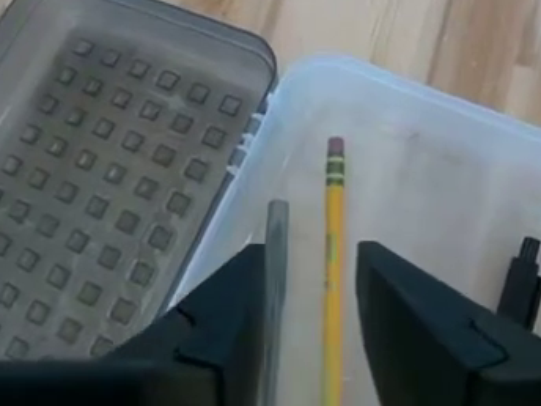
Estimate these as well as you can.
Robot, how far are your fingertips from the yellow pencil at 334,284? around 9.6 cm
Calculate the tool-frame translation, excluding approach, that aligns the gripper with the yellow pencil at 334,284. right by 1.6 cm; down by 5.2 cm
